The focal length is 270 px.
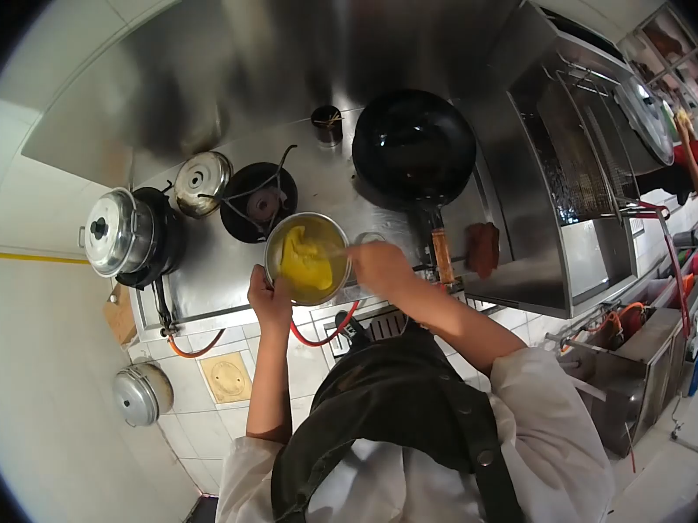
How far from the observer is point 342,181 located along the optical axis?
2.603 ft

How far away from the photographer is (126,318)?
1243 mm

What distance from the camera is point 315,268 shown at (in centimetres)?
49.6

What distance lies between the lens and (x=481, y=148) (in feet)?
2.49

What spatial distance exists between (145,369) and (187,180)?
1.54 meters

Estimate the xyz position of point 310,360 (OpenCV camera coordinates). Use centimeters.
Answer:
(-20.9, 52.5, 134.5)

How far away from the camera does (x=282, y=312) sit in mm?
392

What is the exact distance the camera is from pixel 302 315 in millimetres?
1402

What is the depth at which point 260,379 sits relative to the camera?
14.58 inches

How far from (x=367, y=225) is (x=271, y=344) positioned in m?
0.45

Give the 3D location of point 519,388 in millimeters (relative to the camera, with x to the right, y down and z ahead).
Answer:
(194, 144, 236)

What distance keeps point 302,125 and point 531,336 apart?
1731 mm

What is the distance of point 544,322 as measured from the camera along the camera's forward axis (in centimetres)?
144.4

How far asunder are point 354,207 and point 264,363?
509 millimetres

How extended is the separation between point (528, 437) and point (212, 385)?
1735 millimetres

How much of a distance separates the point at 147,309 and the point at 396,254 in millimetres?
902

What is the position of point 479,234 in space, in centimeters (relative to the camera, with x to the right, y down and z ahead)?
(36.6, -7.9, 69.1)

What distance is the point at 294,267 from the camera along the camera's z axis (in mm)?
486
